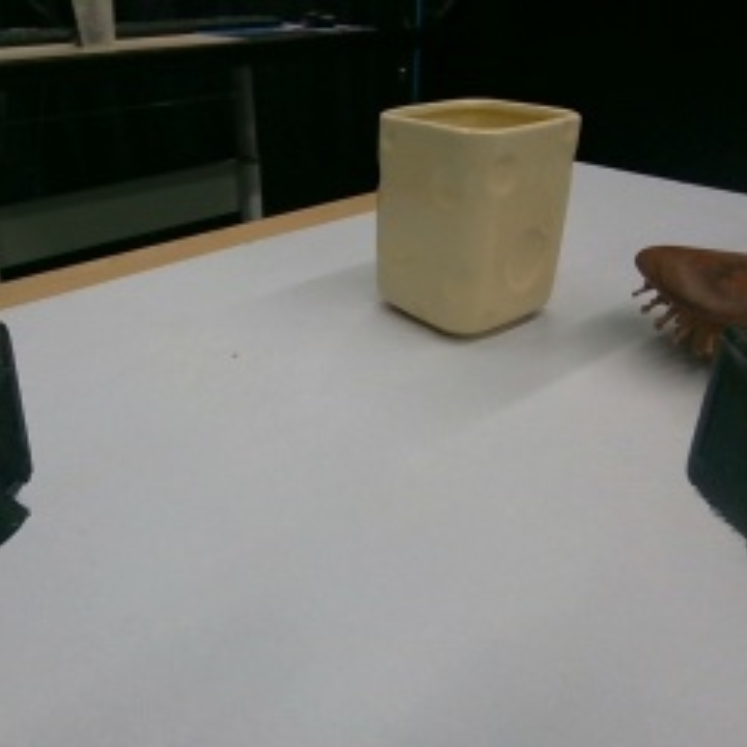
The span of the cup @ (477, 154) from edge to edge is 9.7 cm.
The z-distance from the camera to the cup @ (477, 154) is 31.4 cm.
